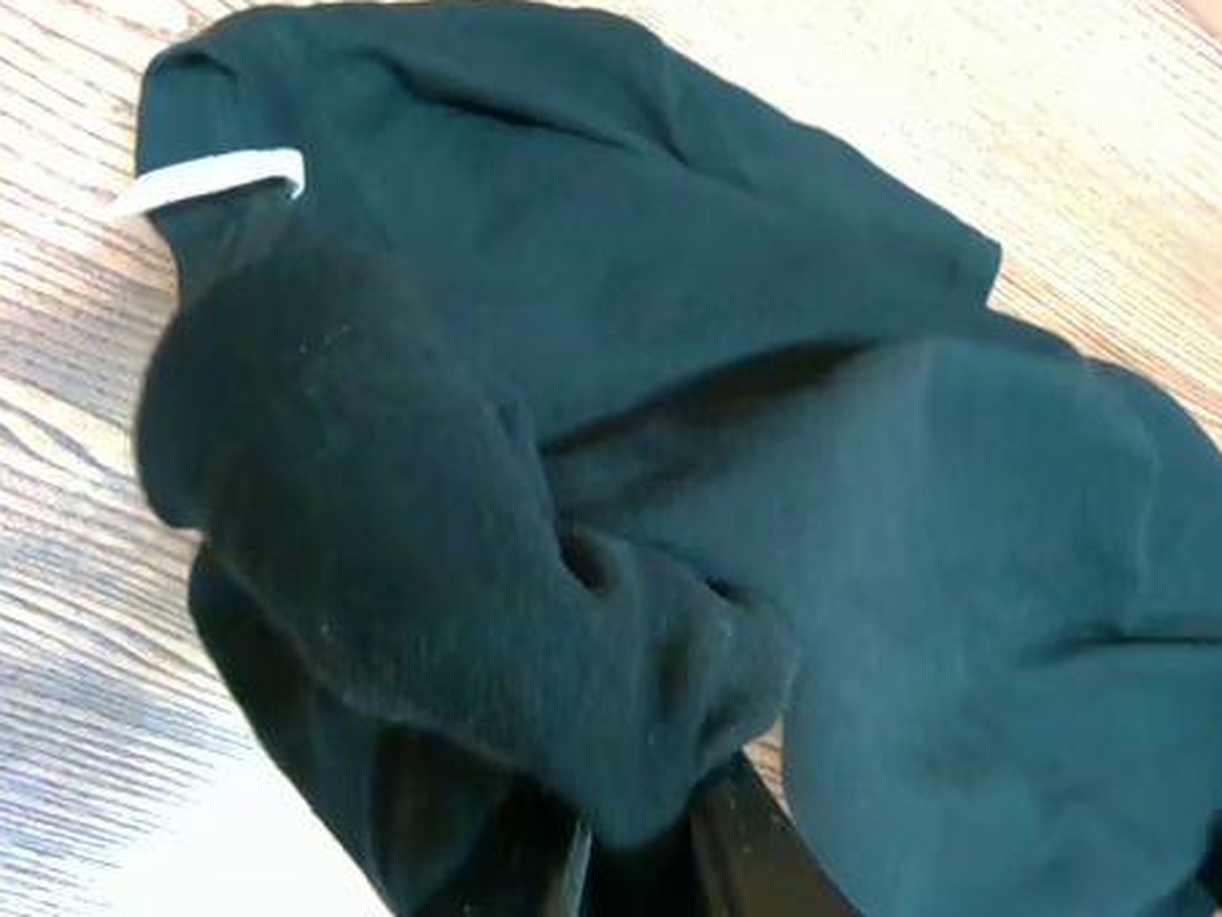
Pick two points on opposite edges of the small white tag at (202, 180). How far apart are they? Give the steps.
Actual size ~ 5.1 cm
Opposite edges: (125, 189), (302, 170)
Size in pixels = sqrt((302 - 125)**2 + (189 - 170)**2) = 178 px
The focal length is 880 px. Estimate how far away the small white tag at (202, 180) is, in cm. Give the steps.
Depth = focal length * actual size / size in pixels = 880 * 5.1 / 178 = 25.2 cm
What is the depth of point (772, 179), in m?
0.330
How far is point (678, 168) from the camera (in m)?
0.314
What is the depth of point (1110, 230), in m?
0.404
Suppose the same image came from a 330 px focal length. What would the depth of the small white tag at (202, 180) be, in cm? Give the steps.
Depth = focal length * actual size / size in pixels = 330 * 5.1 / 178 = 9.5 cm
